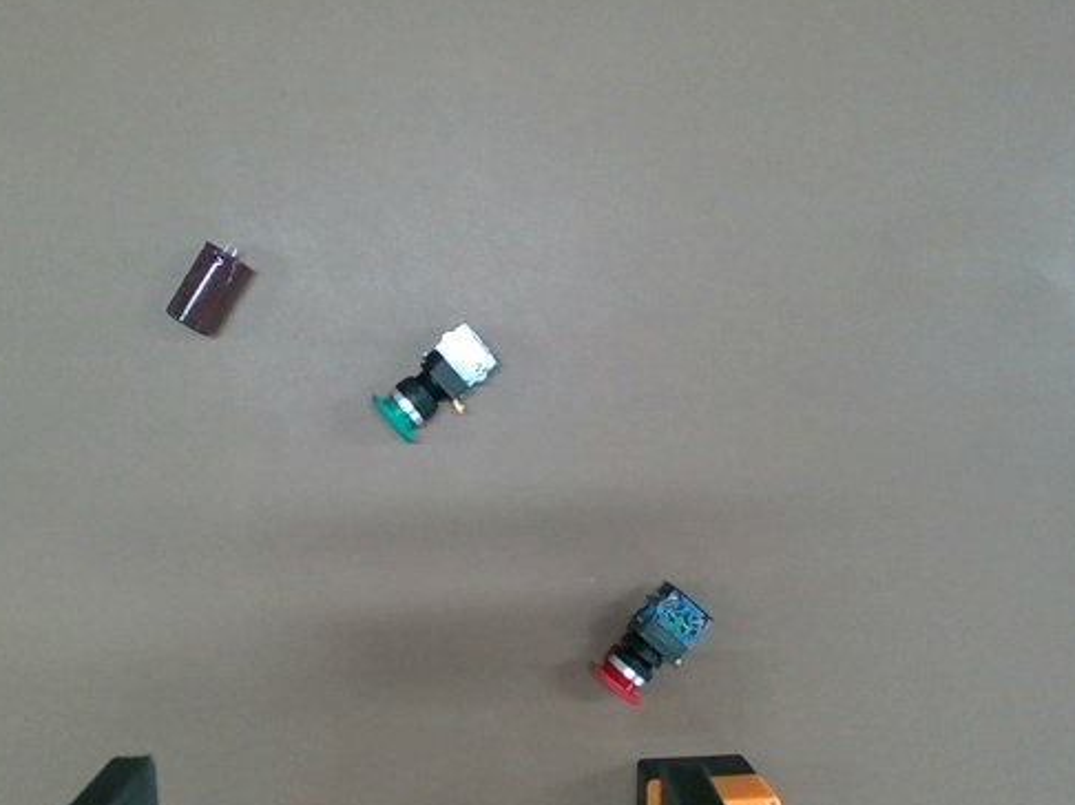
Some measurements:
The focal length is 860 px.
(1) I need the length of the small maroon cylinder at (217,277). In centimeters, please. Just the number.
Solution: 5.3
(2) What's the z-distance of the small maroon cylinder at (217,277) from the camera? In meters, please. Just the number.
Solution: 0.520
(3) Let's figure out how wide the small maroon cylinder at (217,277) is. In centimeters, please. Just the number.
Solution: 3.2
